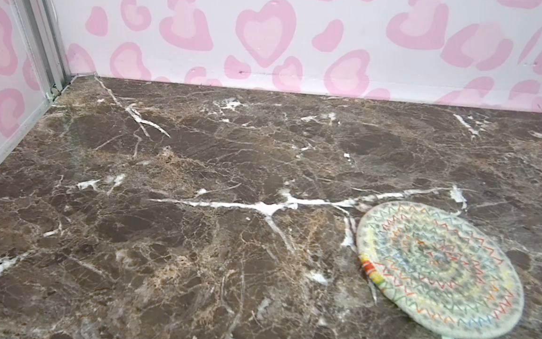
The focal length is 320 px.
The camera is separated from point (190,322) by nineteen centimetres.
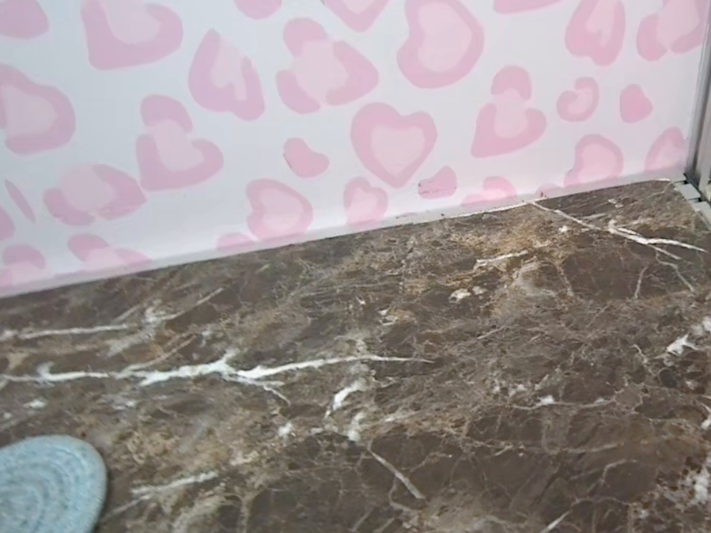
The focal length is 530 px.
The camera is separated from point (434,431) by thirty-one centimetres.
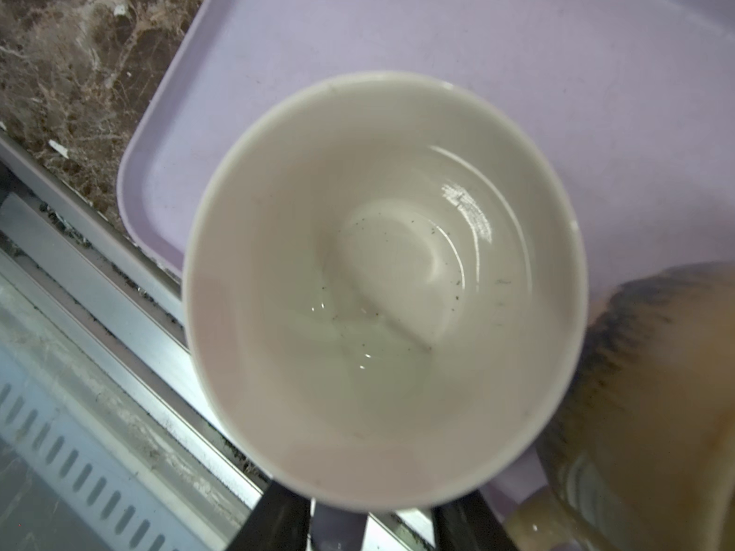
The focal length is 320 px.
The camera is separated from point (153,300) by seventeen centimetres.
